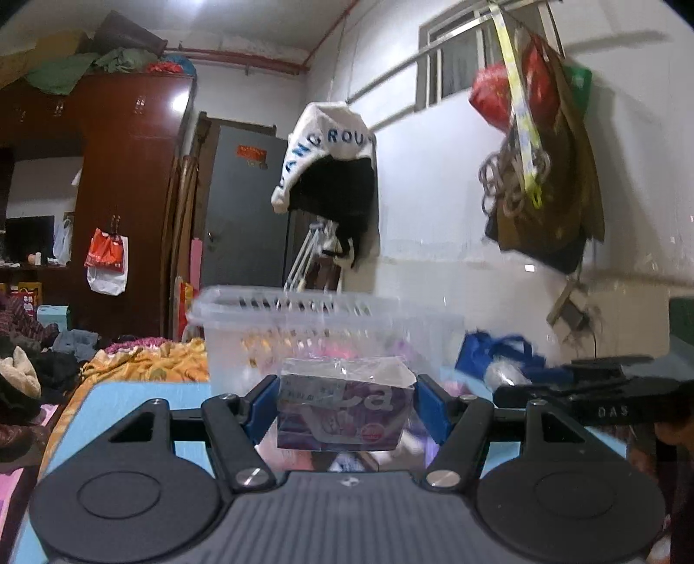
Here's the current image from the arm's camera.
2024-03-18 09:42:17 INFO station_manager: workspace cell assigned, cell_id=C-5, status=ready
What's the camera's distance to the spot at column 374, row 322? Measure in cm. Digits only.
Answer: 28.2
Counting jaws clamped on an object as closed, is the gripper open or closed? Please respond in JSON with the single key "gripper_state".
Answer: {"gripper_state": "closed"}
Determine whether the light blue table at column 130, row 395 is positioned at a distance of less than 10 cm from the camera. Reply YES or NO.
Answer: NO
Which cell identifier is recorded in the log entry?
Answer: C-5
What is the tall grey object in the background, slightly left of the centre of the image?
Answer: A grey door
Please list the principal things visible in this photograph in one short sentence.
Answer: The photograph shows a black gripper with blue fingertips, a printed packet, a translucent plastic basket, a light blue table, a dark brown cabinet, a door, and hanging clothes and bags.
